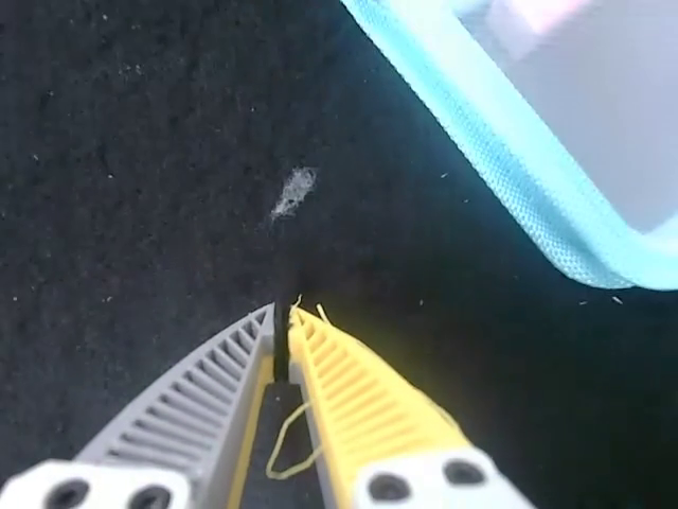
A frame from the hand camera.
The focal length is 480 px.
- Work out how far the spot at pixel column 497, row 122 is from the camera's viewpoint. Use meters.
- 0.121 meters
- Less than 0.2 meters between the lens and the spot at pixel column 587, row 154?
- Yes
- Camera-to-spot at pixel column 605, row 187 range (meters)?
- 0.138 meters
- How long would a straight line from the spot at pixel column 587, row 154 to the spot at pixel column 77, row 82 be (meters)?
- 0.156 meters
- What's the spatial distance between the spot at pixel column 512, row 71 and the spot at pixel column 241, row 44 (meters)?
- 0.082 meters
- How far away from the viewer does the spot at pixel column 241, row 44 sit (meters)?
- 0.150 meters
